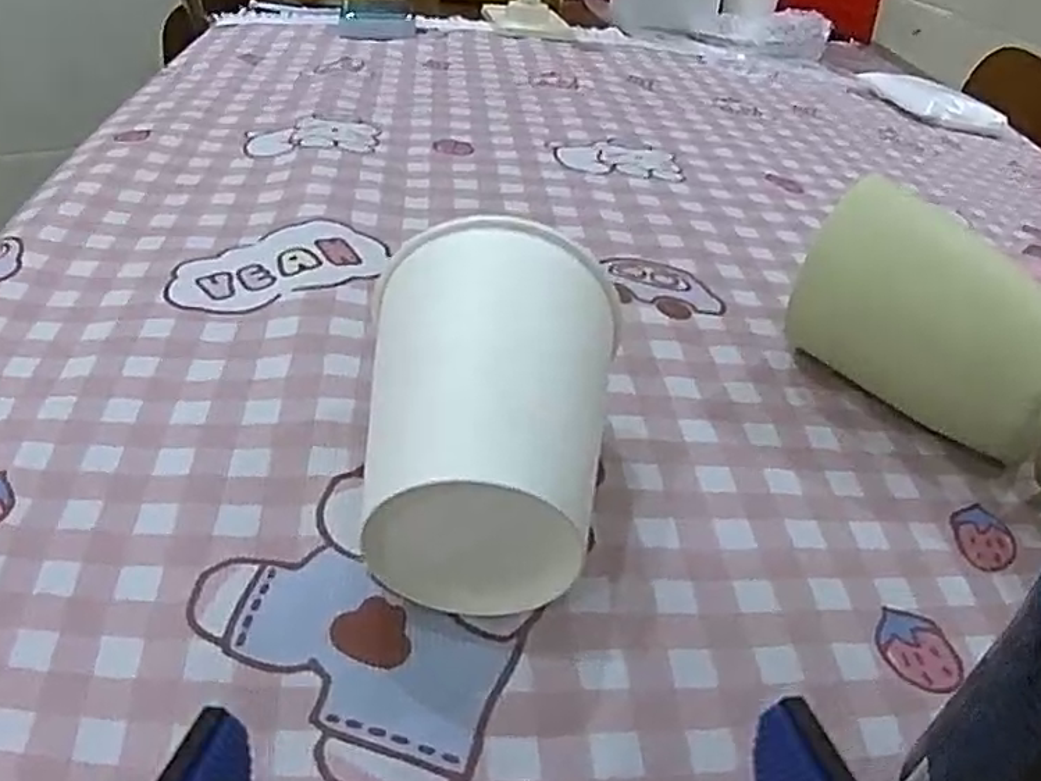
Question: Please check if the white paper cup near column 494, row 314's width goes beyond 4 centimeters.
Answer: Yes.

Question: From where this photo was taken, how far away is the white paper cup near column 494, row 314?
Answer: 20.9 centimeters.

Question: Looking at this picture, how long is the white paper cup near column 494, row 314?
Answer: 10.7 centimeters.

